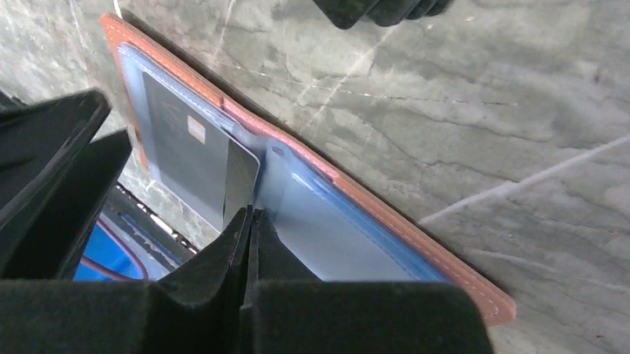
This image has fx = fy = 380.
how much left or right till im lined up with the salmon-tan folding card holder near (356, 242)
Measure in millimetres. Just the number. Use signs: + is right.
34
